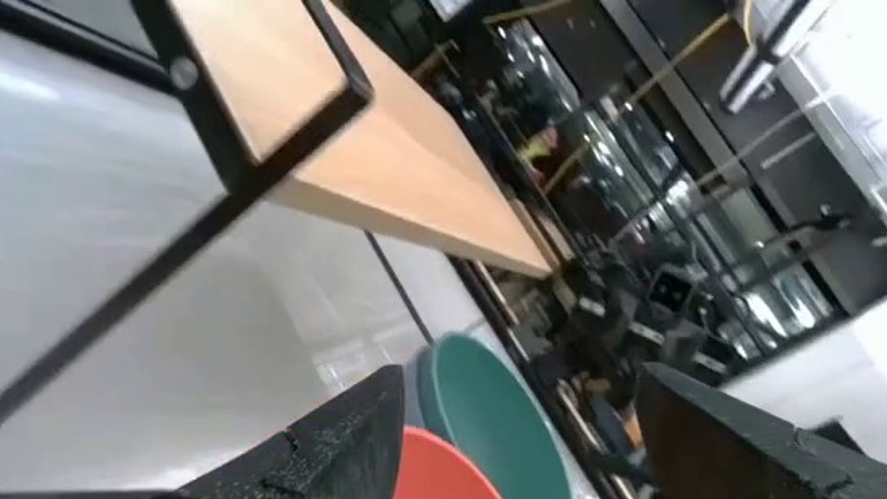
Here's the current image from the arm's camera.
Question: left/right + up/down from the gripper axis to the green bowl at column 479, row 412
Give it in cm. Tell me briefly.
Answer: Shift 0.5 centimeters to the left and 17.3 centimeters down.

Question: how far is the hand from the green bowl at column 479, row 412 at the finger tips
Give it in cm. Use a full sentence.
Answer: From the end effector fingertips to the green bowl at column 479, row 412 it is 31.7 centimeters.

